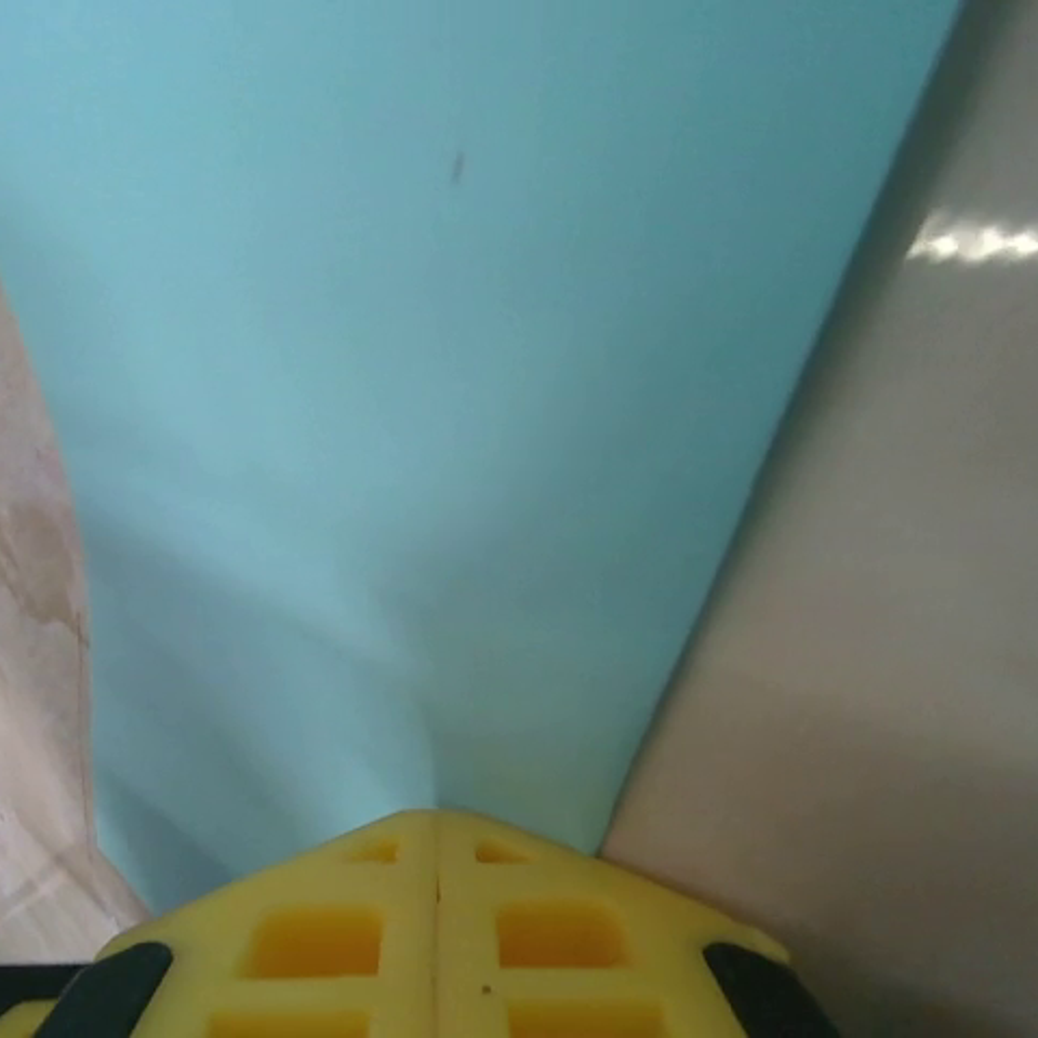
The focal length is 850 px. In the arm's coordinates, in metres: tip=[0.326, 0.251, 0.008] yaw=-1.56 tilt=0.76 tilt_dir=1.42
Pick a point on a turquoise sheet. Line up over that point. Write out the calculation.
Turquoise sheet: pixel (422, 303)
Going straight down, the gripper lands at: (453, 843)
Error right in the image: about -0.001 m
Error up in the image: about 0.058 m
Image right, in the arm's axes = (cos(yaw), sin(yaw)) = (cos(-1.56), sin(-1.56)) = (0.011, -1.000)
Image up, in the arm's axes = (-sin(yaw), cos(yaw)) = (1.000, 0.011)
Move = error right * image right + error up * image up = -0.001 * (0.011, -1.000) + 0.058 * (1.000, 0.011) = (0.058, 0.002) m
New position = tip + move = (0.326, 0.251) + (0.058, 0.002) = (0.384, 0.253) m
Length of the move = sqrt(0.058^2 + 0.002^2) = 0.058 m
Lined up before moving (within 0.02 m)? 0.058 >= 0.02, so no
